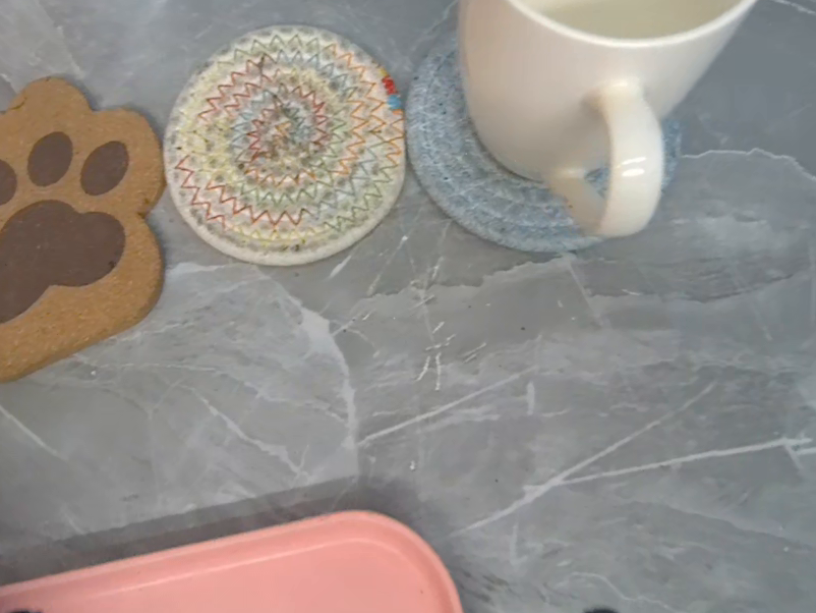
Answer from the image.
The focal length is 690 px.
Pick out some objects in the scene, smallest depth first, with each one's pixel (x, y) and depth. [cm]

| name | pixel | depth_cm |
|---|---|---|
| blue-gray round coaster | [449, 160] | 27.9 |
| multicolored woven coaster | [287, 148] | 28.8 |

